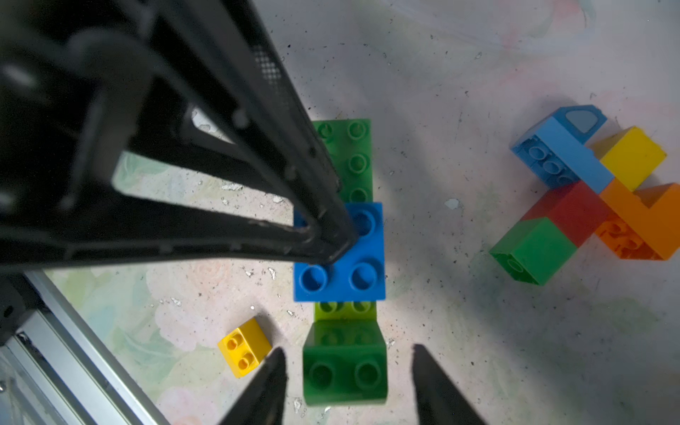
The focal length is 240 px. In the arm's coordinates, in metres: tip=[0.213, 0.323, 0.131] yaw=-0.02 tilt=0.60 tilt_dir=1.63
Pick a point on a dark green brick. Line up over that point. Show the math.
Dark green brick: at (343, 370)
Spot straight below the gripper: (345, 356)
Offset right in the image ≈ 0.000 m
Offset up in the image ≈ 0.001 m
Image right, in the arm's axes = (cos(yaw), sin(yaw)) = (cos(-0.02), sin(-0.02)) = (1.000, -0.020)
Image up, in the arm's axes = (-sin(yaw), cos(yaw)) = (0.020, 1.000)
Move = offset right × image right + offset up × image up = 0.000 × (1.000, -0.020) + 0.001 × (0.020, 1.000) = (0.000, 0.001) m
New position = tip + move = (0.213, 0.323) + (0.000, 0.001) = (0.213, 0.324) m
Distance to move = √(0.000² + 0.001²) = 0.001 m
Lined up to begin with (within 0.02 m)? 0.001 < 0.02, so yes
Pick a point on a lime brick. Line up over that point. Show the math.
Lime brick: at (343, 309)
Spot straight below the gripper: (345, 356)
Offset right in the image ≈ -0.001 m
Offset up in the image ≈ 0.015 m
Image right, in the arm's axes = (cos(yaw), sin(yaw)) = (cos(-0.02), sin(-0.02)) = (1.000, -0.020)
Image up, in the arm's axes = (-sin(yaw), cos(yaw)) = (0.020, 1.000)
Move = offset right × image right + offset up × image up = -0.001 × (1.000, -0.020) + 0.015 × (0.020, 1.000) = (-0.001, 0.015) m
New position = tip + move = (0.213, 0.323) + (-0.001, 0.015) = (0.212, 0.338) m
Distance to move = √((-0.001)² + 0.015²) = 0.015 m
Lined up to begin with (within 0.02 m)? 0.015 < 0.02, so yes
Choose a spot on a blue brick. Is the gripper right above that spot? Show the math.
Blue brick: at (353, 257)
Spot straight below the gripper: (345, 356)
Offset right in the image ≈ 0.003 m
Offset up in the image ≈ 0.036 m
Image right, in the arm's axes = (cos(yaw), sin(yaw)) = (cos(-0.02), sin(-0.02)) = (1.000, -0.020)
Image up, in the arm's axes = (-sin(yaw), cos(yaw)) = (0.020, 1.000)
Move = offset right × image right + offset up × image up = 0.003 × (1.000, -0.020) + 0.036 × (0.020, 1.000) = (0.004, 0.036) m
New position = tip + move = (0.213, 0.323) + (0.004, 0.036) = (0.217, 0.359) m
Distance to move = √(0.004² + 0.036²) = 0.036 m
Lined up (within 0.02 m)? 0.036 ≥ 0.02, so no
